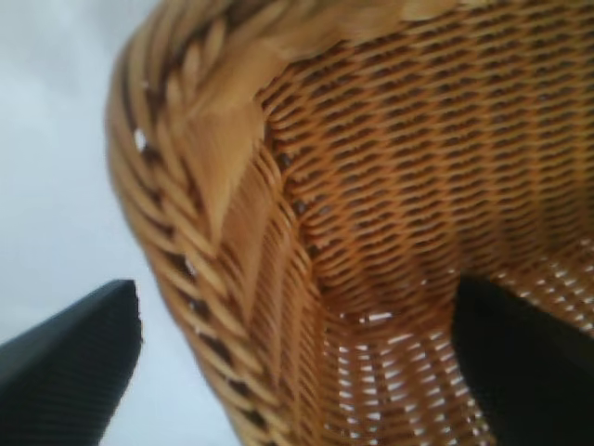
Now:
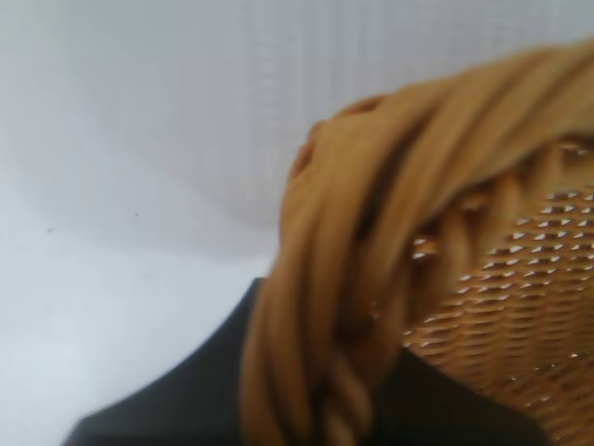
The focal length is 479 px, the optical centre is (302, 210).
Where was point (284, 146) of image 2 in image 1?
out of view
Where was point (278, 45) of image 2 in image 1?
out of view
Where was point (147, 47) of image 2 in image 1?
out of view
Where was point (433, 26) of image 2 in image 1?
out of view
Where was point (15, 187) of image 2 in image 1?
out of view
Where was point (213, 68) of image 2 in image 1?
out of view
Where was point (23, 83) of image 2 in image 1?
out of view
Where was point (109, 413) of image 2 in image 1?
on the gripper
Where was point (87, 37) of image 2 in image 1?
out of view
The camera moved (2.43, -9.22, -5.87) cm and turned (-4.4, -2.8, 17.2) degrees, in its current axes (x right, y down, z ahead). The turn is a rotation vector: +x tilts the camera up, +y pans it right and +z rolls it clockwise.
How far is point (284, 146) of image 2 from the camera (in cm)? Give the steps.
Same point in image 1: out of view, so can't triangulate
Estimated depth ≈ 22.0 cm
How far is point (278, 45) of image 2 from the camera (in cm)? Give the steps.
Same point in image 1: out of view, so can't triangulate
Estimated depth ≈ 20.4 cm
